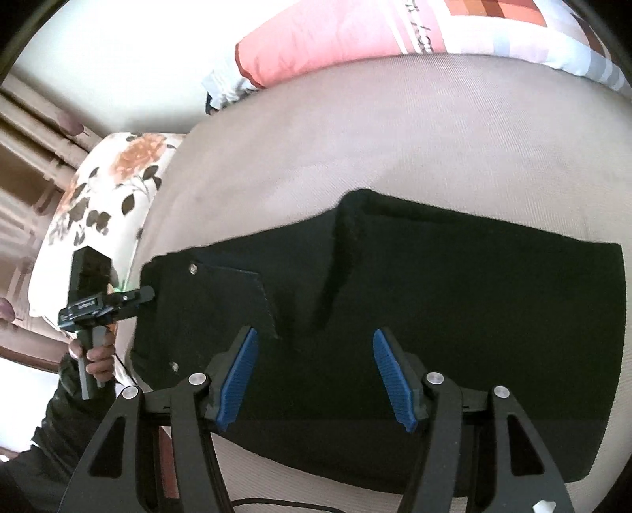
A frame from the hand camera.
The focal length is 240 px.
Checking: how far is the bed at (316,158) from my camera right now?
10.1 inches.

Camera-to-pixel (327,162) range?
9.8 inches.

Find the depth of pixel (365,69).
11.2 inches.

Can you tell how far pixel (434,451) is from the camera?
1.7 inches.

